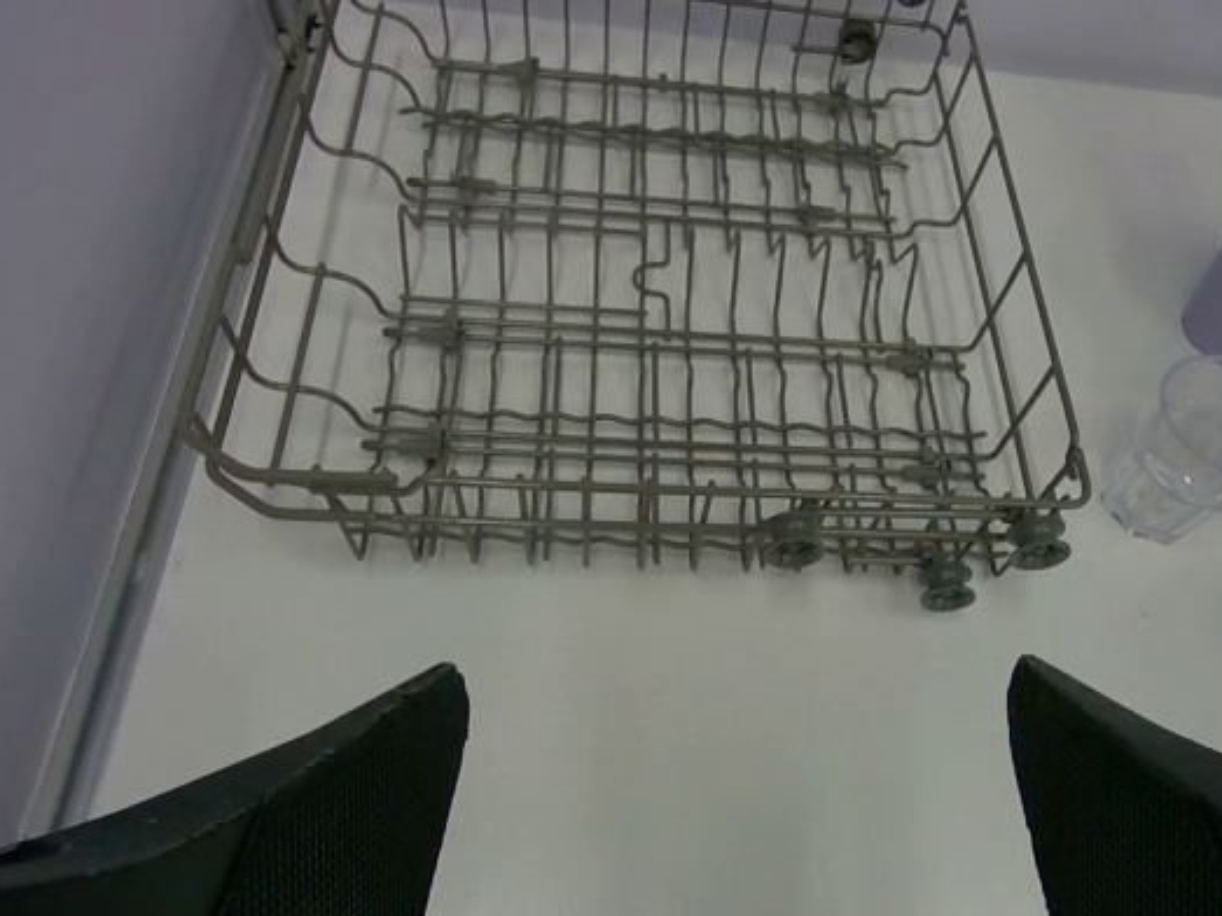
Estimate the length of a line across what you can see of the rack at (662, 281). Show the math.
Real size ≈ 52.7 cm
Edge pixels: (220, 304), (1043, 304)
Apparent size = 1043 - 220 = 823 px
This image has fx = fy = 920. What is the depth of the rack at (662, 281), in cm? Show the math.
Depth = focal length * real size / apparent size = 920 * 52.7 / 823 = 58.9 cm
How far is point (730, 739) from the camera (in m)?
0.465
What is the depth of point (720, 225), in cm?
62.5
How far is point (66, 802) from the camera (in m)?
0.418
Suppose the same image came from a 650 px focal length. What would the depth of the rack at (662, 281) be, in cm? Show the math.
Depth = focal length * real size / apparent size = 650 * 52.7 / 823 = 41.6 cm
